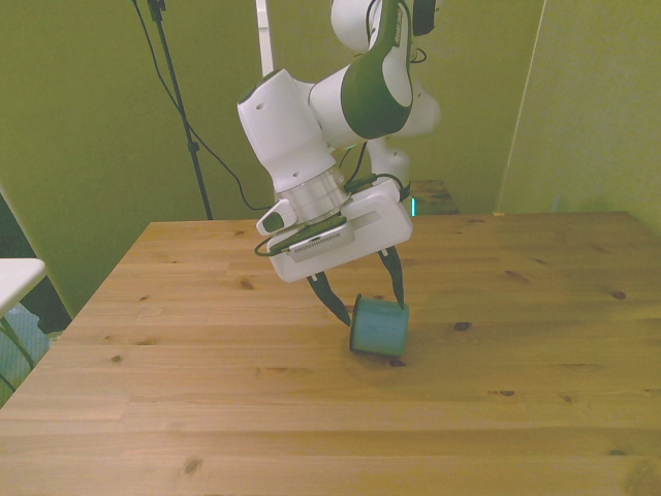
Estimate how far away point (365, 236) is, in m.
0.526
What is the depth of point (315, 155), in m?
0.490
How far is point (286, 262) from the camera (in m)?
0.568
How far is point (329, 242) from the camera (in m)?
0.541
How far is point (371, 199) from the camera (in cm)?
50.4
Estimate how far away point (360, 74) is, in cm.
46.3
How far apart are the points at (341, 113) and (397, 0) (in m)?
0.207
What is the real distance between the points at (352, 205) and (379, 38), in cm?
21.0
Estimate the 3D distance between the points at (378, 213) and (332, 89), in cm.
16.3
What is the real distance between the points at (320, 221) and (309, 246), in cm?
4.8
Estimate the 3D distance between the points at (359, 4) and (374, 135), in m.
0.225
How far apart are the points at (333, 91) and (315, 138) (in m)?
0.063
